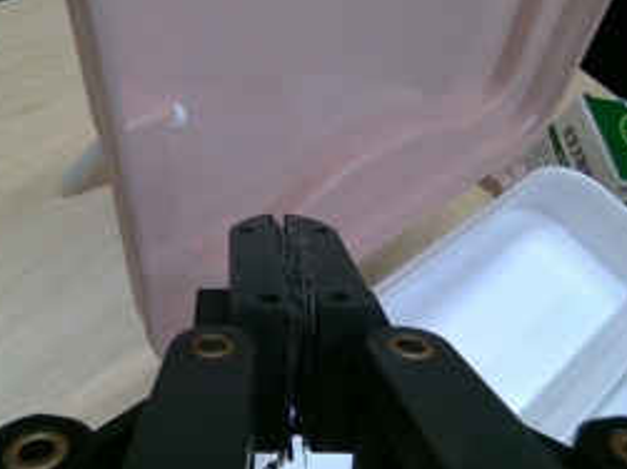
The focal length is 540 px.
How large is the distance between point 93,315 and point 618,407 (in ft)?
0.850

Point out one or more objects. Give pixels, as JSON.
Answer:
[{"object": "lid", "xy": [328, 58]}]

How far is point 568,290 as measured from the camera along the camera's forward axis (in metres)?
0.274

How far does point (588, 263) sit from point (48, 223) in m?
0.297

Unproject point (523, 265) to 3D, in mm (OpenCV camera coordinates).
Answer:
(98, 15, 274)

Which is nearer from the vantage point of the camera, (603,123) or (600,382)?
(600,382)

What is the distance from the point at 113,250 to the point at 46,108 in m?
0.126

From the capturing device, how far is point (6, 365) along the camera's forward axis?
26.8cm

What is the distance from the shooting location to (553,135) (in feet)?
1.424

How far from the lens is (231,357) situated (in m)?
0.069

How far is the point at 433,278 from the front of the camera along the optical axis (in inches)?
10.37

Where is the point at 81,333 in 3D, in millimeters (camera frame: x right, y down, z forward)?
(-131, 56, 289)

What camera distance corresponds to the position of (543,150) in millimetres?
444

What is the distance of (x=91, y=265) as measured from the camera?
12.25 inches

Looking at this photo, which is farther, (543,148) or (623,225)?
(543,148)

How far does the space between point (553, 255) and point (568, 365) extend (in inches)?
2.08

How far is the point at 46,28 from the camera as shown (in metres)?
0.401

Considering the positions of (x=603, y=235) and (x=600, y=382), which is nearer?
(x=600, y=382)
